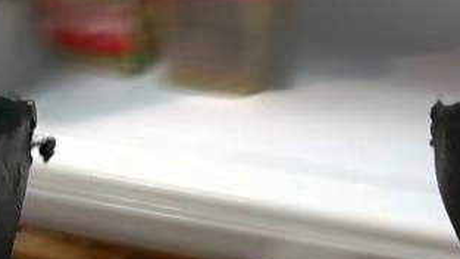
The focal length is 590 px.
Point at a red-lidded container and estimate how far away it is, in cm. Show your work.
Pixel: (221, 6)
Edges: (162, 11), (282, 11)
Size in the image = 282 - 162 = 120 px
Physical size: about 6.1 cm
Depth = focal length * physical size / size in the image = 590 * 6.1 / 120 = 30.0 cm
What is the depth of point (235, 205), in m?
0.245
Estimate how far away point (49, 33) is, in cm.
31.8
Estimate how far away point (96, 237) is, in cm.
26.4
